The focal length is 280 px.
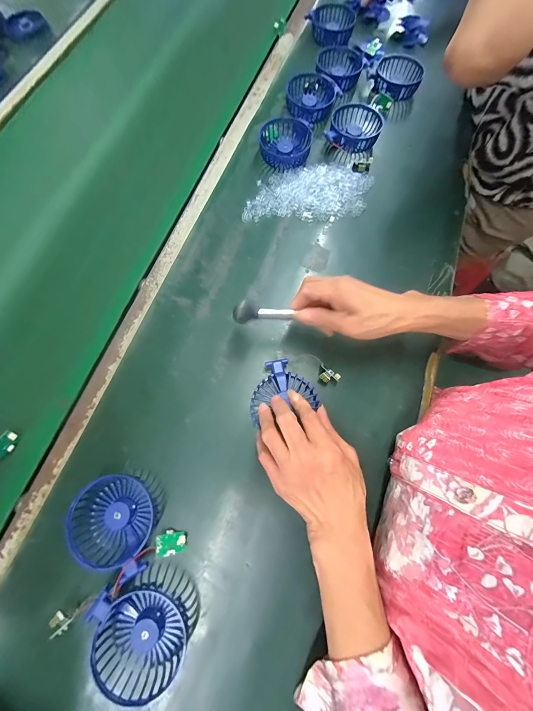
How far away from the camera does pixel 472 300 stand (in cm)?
30.2

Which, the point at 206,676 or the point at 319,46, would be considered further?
the point at 319,46

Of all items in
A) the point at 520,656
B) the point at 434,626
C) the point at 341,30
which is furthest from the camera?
the point at 341,30

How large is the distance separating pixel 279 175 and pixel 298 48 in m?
0.38

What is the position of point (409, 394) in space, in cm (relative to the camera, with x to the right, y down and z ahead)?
(19.3, 5.3, 37.2)

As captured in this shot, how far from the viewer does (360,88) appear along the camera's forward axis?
55.8 centimetres

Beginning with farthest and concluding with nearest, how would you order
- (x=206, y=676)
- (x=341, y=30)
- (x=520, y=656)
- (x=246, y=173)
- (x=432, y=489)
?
(x=341, y=30) > (x=246, y=173) > (x=206, y=676) > (x=432, y=489) > (x=520, y=656)

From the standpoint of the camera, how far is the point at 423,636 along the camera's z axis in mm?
210

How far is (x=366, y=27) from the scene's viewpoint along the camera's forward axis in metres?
0.60

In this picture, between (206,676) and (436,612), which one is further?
(206,676)

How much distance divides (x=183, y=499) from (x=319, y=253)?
0.39m

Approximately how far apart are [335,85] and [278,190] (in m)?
0.25

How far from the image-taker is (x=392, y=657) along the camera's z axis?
230 millimetres

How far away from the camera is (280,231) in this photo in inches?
17.21

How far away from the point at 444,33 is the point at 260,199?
0.66 m

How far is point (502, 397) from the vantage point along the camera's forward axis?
0.26m

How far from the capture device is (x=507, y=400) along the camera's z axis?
24.9 centimetres

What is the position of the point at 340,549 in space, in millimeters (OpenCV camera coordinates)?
(69, 180, 257)

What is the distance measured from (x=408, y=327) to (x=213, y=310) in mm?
253

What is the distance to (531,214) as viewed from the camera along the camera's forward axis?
558 millimetres

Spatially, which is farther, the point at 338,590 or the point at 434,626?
the point at 338,590

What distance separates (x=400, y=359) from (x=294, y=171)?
0.36 metres

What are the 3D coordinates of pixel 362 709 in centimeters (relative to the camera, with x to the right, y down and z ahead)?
(7.5, 27.8, 21.8)
